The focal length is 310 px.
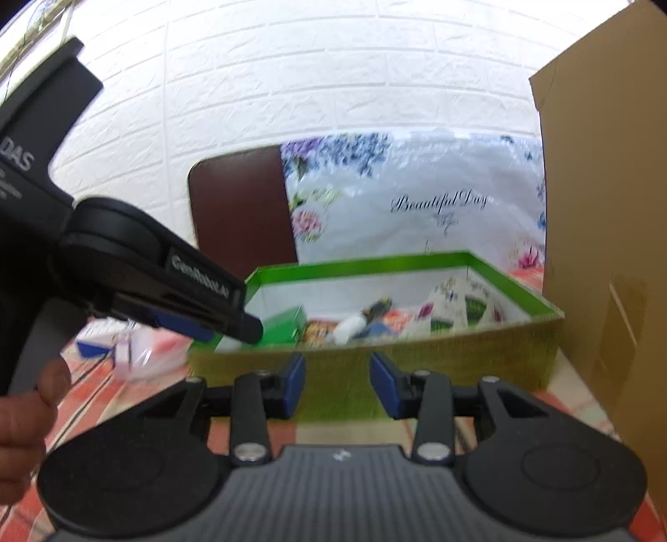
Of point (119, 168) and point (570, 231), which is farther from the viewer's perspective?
point (119, 168)

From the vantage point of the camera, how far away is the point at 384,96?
1.431ft

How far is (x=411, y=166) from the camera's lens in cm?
44.8

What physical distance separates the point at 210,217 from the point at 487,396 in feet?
1.581

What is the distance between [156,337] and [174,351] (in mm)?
34

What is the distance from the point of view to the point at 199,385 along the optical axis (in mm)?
84

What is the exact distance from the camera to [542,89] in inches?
8.01

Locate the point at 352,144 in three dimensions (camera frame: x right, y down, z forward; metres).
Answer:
(0.017, -0.217, 0.436)

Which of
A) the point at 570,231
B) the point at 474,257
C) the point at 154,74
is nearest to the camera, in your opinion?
the point at 570,231

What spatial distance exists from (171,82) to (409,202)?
1.560 ft

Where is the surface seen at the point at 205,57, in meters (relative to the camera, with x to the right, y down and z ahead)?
(-0.239, -0.403, 0.392)

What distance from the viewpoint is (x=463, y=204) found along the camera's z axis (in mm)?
467

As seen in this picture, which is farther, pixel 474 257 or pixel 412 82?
pixel 412 82

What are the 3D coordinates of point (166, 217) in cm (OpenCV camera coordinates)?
(-30.5, -12.3, 46.9)

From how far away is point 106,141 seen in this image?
0.415 metres

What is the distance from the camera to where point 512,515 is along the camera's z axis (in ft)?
0.114

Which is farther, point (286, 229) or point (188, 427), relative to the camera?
point (286, 229)

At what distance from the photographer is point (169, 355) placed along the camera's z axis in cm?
28.3

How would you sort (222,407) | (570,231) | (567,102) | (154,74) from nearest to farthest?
(222,407), (567,102), (570,231), (154,74)

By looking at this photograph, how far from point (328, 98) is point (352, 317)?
366mm

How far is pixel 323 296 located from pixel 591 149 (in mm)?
334

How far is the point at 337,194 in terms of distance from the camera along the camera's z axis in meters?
0.453

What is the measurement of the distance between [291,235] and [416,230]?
0.643 ft
